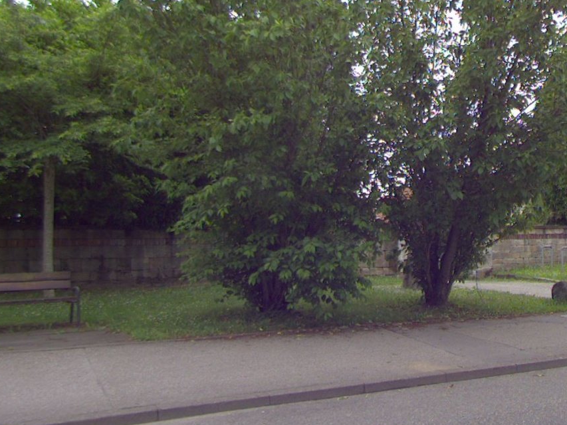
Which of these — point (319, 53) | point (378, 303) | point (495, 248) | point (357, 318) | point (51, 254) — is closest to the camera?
point (319, 53)

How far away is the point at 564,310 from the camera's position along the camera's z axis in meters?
10.9

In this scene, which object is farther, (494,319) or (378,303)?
(378,303)

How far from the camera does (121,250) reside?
15.8 metres

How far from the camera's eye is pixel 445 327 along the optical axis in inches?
372

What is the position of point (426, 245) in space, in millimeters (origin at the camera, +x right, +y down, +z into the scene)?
(2563, 568, 11504)

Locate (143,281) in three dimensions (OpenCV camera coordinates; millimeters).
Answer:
(-3151, 1547, 15895)

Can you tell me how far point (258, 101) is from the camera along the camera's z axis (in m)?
9.85

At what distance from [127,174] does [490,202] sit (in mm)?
8017

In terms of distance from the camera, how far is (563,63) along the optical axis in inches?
352

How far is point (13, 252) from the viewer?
14.9 m

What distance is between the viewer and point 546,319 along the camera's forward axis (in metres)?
10.2

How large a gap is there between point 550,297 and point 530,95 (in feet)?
13.8

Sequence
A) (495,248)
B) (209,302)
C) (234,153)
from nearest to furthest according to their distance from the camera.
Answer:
(234,153)
(209,302)
(495,248)

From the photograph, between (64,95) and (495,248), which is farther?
(495,248)

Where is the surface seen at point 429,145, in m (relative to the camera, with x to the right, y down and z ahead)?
(2.03, -0.89, 8.89)

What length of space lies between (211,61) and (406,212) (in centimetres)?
363

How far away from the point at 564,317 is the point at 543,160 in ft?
8.89

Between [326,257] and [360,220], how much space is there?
705mm

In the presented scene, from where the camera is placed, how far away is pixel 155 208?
16.0 metres

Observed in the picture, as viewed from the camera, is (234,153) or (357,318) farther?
(357,318)

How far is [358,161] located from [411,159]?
0.83 meters

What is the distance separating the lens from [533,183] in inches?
390
